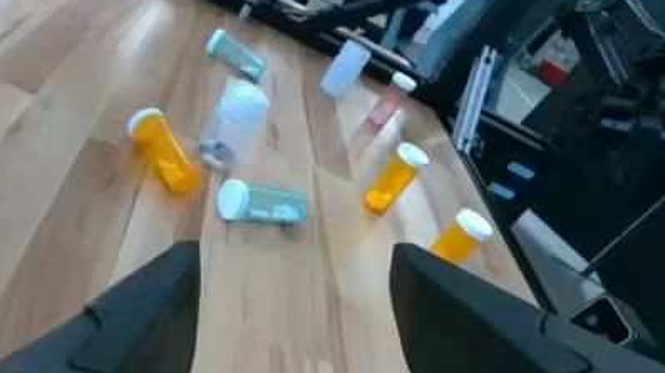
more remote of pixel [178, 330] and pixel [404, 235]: pixel [404, 235]
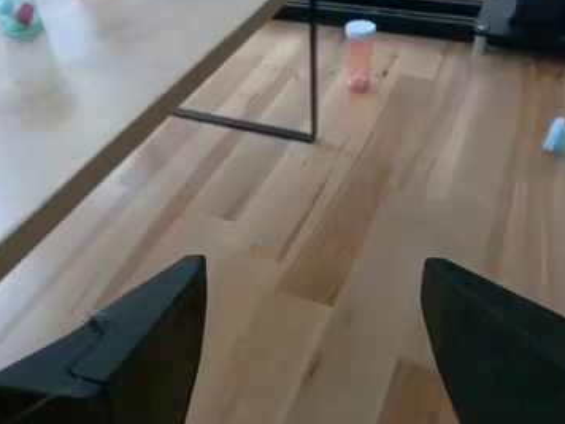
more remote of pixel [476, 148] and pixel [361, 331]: pixel [476, 148]
